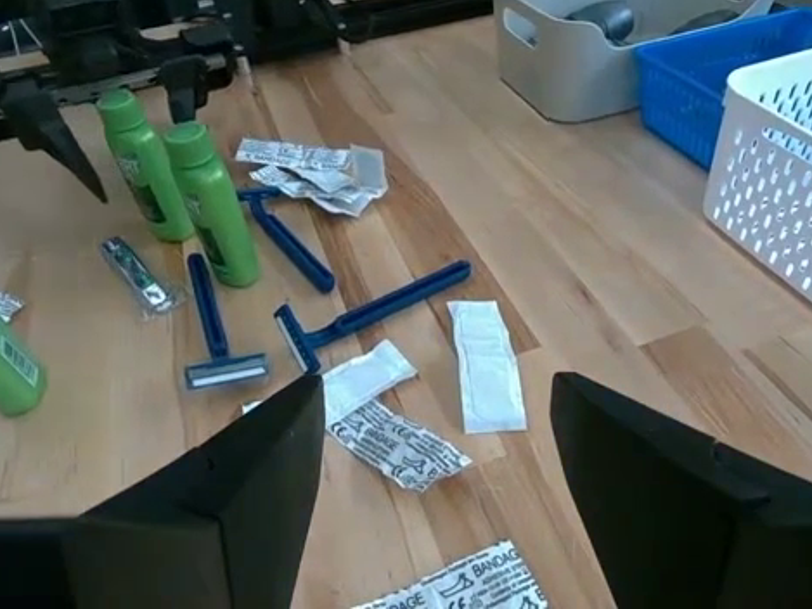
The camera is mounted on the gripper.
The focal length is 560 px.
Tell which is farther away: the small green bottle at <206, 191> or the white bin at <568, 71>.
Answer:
Between the small green bottle at <206, 191> and the white bin at <568, 71>, the more distant from the lens is the white bin.
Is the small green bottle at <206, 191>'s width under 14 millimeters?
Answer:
No
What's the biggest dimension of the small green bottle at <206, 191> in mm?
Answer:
Physically, the small green bottle at <206, 191> is about 99 millimeters in length.
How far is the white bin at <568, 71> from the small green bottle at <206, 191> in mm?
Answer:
The real-world distance between the white bin at <568, 71> and the small green bottle at <206, 191> is approximately 285 millimeters.
